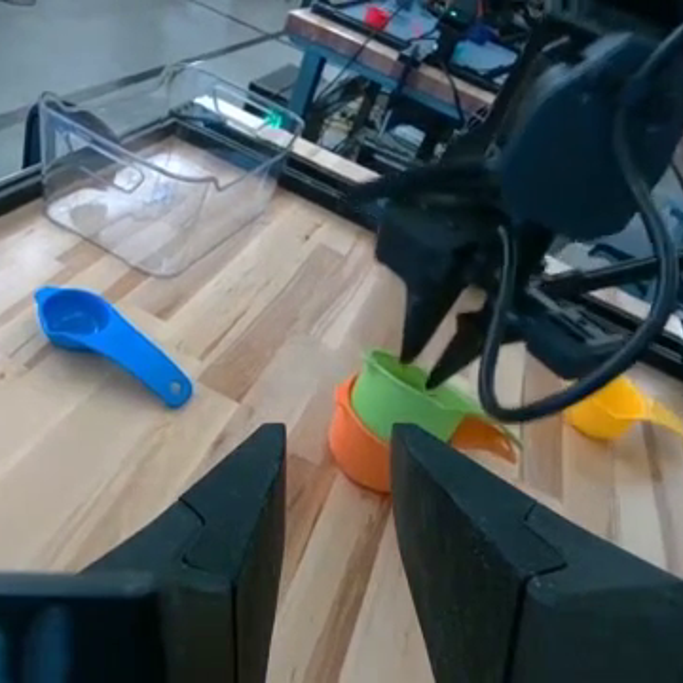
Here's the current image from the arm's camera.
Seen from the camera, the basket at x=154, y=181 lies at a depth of 499 millimetres.
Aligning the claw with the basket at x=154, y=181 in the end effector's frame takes 122 millimetres left and 12 millimetres up.
